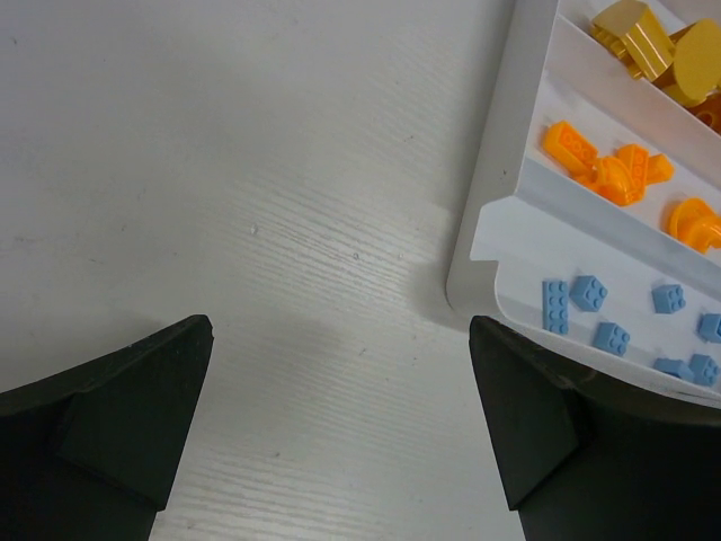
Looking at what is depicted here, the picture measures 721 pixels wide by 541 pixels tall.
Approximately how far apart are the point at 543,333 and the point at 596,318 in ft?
0.299

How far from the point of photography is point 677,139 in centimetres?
28.9

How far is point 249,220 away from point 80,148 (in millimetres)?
67

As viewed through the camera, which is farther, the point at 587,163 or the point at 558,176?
the point at 587,163

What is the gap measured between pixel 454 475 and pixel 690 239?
0.741 ft

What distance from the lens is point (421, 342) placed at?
222mm

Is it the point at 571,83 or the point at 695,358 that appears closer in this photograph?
the point at 571,83

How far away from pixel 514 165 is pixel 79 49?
18.6 cm

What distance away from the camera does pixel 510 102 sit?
0.226 metres

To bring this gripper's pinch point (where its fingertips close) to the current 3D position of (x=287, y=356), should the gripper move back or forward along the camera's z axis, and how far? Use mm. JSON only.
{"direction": "forward", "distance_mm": 44}

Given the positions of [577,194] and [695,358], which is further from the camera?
[695,358]

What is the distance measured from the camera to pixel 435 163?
0.229 metres

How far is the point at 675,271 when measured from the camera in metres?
0.299

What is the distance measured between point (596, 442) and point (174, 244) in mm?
159

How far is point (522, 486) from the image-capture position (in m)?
0.107

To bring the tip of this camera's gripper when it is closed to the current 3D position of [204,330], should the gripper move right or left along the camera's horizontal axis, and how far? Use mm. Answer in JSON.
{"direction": "left", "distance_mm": 46}

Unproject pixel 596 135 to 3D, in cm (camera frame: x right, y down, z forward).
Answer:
(14.8, -8.9, 27.7)

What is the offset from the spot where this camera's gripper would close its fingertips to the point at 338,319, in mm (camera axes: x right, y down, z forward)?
(-5, 3, 55)

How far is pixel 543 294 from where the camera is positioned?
254mm

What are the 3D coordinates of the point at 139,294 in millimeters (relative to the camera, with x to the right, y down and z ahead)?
(-87, 7, 170)

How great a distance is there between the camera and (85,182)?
163mm

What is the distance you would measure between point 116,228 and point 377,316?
117 mm

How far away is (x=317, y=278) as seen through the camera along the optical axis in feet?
0.657

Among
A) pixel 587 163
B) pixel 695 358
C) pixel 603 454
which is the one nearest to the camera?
pixel 603 454

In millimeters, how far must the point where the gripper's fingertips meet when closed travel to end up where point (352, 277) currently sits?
60

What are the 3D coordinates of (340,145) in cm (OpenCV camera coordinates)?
(-1.0, -6.1, 20.7)

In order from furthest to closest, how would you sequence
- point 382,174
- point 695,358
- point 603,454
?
point 695,358 > point 382,174 > point 603,454
